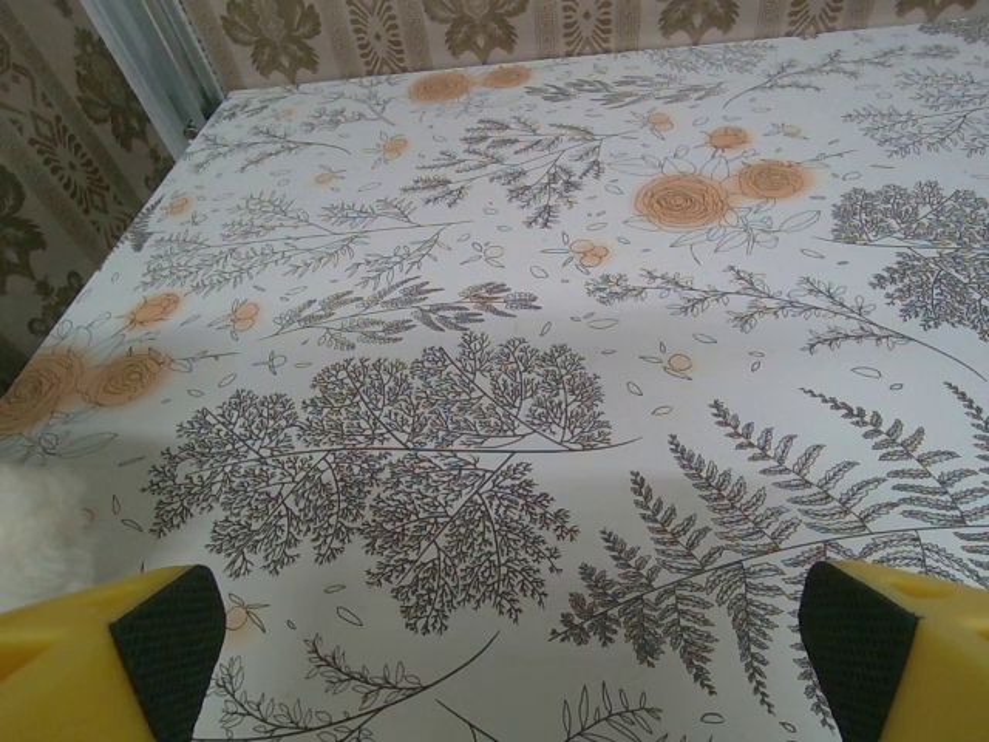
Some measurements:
Q: Determine the left-right offset of the white plush toy at (47, 534) from the fingertips. A rough figure will do. Reply in plain English.
A: Best guess: 106 mm left.
Q: In gripper-forward terms, how far away is the white plush toy at (47, 534) from the tips? A rough figure will do. Reply in plain English.
A: 37 mm in the pointing direction.
